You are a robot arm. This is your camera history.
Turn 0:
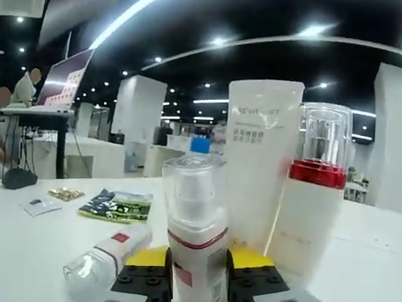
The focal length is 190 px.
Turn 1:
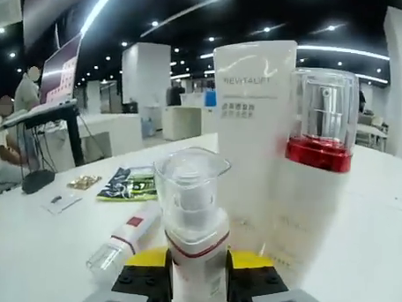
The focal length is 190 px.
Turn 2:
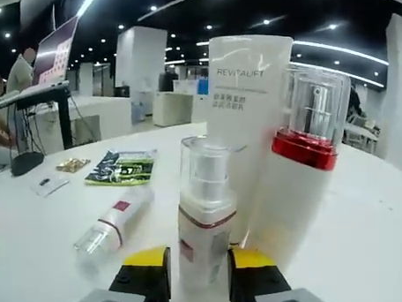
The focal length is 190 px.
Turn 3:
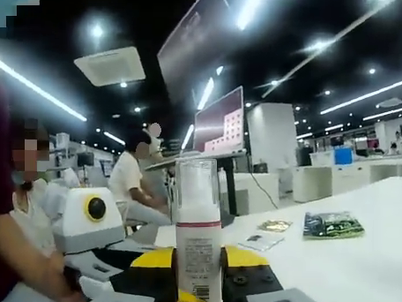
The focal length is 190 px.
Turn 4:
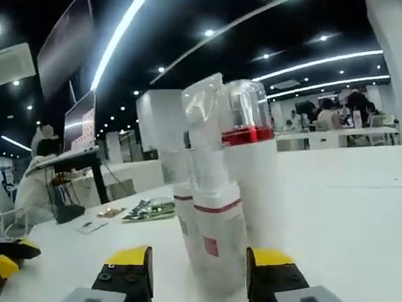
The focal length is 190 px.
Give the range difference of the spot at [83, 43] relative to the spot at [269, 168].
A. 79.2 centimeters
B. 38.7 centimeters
B
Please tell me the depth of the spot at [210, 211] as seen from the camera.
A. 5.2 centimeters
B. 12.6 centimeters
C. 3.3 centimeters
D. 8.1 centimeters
B
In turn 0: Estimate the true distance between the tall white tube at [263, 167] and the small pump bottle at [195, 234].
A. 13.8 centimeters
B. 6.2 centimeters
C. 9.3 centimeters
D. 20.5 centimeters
B
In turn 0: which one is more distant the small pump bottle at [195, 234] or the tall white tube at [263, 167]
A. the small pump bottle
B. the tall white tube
B
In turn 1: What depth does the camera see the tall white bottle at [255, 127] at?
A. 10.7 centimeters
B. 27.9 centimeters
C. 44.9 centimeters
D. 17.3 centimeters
A
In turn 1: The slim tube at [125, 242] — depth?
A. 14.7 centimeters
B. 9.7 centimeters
A
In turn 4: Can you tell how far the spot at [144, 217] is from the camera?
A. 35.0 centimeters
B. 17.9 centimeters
A
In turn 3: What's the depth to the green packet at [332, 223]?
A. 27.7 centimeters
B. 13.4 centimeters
A
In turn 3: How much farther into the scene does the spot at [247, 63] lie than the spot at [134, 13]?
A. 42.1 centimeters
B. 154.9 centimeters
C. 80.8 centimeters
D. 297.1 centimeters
B
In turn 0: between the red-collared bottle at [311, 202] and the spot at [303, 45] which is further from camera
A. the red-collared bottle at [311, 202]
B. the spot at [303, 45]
B
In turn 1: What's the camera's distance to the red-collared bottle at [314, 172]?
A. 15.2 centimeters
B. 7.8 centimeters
B
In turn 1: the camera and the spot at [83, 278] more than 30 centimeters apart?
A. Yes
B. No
B
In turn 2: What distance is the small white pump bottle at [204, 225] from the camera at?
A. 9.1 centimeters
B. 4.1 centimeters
A
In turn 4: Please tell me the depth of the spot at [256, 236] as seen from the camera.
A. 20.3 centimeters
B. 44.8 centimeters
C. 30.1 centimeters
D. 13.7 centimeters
D
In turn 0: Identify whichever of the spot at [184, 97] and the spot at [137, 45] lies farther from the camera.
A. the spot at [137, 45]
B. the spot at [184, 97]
B
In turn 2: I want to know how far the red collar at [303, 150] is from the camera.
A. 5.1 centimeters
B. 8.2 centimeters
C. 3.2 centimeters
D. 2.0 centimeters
B
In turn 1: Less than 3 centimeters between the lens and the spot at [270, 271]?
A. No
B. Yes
A
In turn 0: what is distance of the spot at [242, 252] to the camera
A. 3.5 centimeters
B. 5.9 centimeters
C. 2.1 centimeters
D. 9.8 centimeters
D
